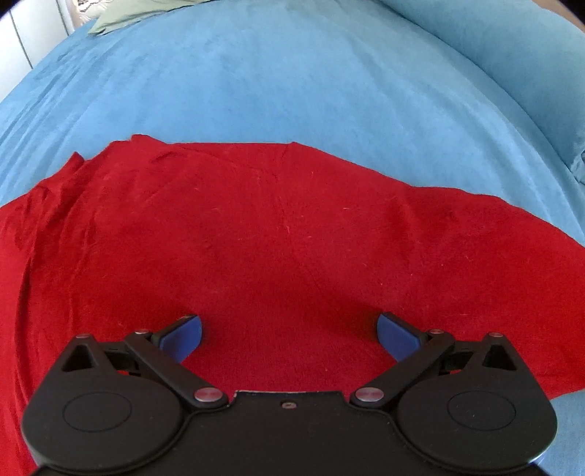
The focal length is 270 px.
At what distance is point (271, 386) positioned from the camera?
0.12 m

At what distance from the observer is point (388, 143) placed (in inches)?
7.48

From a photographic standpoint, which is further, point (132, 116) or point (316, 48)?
point (316, 48)

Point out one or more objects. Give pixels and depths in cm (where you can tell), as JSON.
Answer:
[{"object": "blue pillow", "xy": [511, 44]}, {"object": "red garment", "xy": [278, 234], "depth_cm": 15.2}, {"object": "blue bed cover", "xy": [293, 80], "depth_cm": 23.3}, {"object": "green cloth", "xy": [121, 18]}]

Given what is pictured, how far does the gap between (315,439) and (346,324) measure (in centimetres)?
8.8

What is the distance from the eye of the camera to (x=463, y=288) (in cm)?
13.3

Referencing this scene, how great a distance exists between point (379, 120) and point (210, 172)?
0.478ft

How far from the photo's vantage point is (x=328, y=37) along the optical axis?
0.30m

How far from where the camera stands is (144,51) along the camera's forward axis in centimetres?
31.0

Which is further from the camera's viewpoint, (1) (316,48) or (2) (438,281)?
(1) (316,48)

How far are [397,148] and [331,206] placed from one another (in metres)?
0.08

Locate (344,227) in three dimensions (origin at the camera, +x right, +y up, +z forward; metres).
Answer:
(0.030, 0.014, 0.154)

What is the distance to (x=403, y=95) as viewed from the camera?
0.22 m

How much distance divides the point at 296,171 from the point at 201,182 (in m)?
0.06

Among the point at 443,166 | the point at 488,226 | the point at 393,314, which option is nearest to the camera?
the point at 393,314

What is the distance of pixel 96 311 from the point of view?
0.13 meters

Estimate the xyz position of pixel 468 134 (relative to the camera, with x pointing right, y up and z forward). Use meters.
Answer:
(0.168, 0.110, 0.199)

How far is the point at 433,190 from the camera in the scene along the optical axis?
16.4cm
